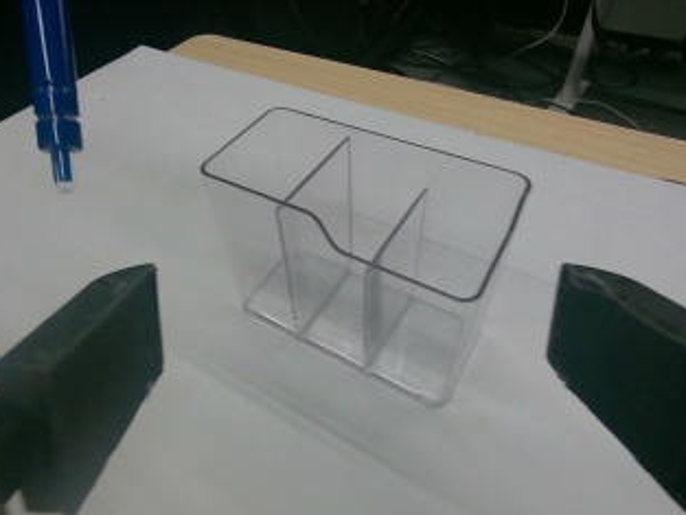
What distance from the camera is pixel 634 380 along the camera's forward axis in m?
0.075

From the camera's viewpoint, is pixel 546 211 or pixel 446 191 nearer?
pixel 446 191

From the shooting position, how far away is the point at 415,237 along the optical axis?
0.767 feet

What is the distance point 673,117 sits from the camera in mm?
1522

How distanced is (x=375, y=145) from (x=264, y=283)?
0.287 feet

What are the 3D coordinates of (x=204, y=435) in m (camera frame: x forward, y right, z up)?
(0.228, -0.068, -0.087)

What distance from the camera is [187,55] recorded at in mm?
562

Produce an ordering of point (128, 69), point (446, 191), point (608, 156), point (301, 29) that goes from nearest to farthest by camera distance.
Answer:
1. point (446, 191)
2. point (608, 156)
3. point (128, 69)
4. point (301, 29)

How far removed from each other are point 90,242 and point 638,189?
0.383 metres

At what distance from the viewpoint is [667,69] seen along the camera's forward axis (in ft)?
5.630

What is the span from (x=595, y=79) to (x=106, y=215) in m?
1.790

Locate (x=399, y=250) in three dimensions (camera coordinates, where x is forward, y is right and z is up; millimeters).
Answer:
(221, 26, 3)

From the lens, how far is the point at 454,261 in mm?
244

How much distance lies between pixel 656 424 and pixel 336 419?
178 millimetres

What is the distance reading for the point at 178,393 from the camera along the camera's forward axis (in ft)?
0.799

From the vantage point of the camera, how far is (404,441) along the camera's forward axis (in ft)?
0.740

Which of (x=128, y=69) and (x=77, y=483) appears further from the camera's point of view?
(x=128, y=69)
